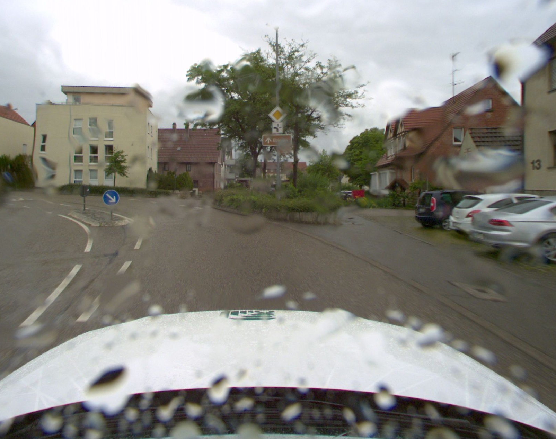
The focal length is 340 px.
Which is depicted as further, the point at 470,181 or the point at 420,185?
the point at 420,185

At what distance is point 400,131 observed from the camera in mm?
33268

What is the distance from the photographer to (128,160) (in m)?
35.5

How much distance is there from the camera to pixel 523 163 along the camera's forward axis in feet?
50.0

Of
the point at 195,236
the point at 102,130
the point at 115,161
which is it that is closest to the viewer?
the point at 195,236

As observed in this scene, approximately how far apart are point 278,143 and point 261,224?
14.4 ft

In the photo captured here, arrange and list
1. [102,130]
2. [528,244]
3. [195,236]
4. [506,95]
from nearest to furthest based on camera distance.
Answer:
[528,244] → [195,236] → [506,95] → [102,130]

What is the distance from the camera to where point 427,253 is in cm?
832

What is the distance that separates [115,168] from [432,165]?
91.6ft

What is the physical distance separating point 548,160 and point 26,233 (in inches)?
742

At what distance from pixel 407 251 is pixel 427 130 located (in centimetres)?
2588

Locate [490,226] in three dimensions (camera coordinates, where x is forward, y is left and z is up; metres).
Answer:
(8.50, -4.88, -0.12)

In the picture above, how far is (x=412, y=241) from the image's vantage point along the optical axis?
34.8 feet

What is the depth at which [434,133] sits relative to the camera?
92.3 ft

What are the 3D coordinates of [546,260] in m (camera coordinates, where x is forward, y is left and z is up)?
(8.07, -5.72, -0.81)

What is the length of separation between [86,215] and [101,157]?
2719 centimetres

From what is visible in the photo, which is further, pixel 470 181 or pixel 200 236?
pixel 470 181

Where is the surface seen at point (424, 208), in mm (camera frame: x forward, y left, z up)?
(14503, -5874, 525)

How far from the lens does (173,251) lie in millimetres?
7629

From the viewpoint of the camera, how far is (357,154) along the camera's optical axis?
54.2 meters

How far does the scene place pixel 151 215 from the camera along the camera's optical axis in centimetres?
1485

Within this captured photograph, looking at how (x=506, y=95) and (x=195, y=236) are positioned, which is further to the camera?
(x=506, y=95)

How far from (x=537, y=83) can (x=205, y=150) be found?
42.0m
